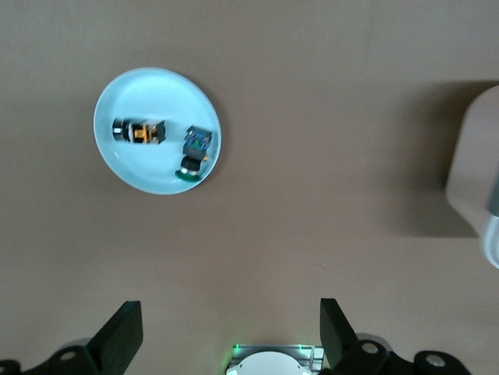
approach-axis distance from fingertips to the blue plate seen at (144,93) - 28.0 cm
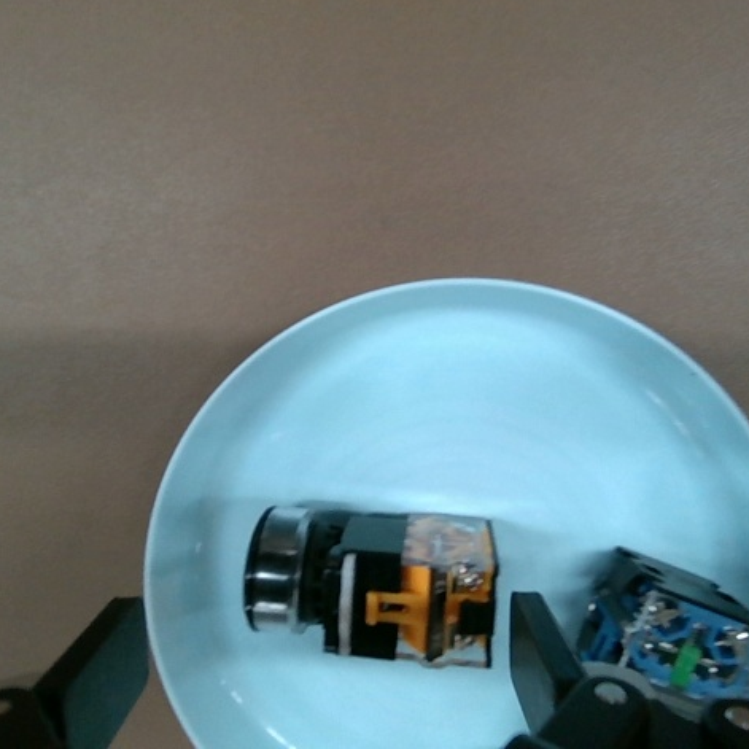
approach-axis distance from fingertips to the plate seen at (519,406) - 2.1 cm
